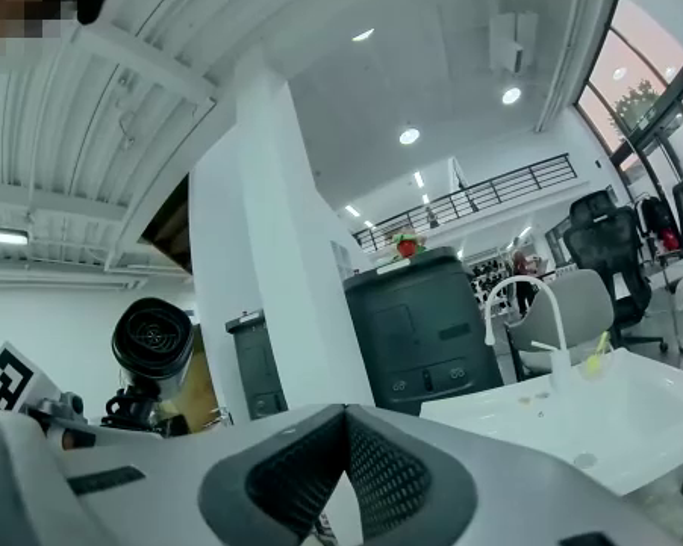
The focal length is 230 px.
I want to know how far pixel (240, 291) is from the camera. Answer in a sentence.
The camera sees pixel (240, 291) at a depth of 1.396 meters.

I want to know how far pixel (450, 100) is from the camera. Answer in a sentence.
The camera sees pixel (450, 100) at a depth of 4.375 meters.

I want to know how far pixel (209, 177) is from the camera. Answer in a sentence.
The camera sees pixel (209, 177) at a depth of 1.650 meters.

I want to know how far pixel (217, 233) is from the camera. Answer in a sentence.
The camera sees pixel (217, 233) at a depth of 1.514 meters.

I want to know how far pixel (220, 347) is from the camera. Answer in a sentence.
The camera sees pixel (220, 347) at a depth of 1.335 meters.

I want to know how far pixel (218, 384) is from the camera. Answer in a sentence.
The camera sees pixel (218, 384) at a depth of 1.278 meters.

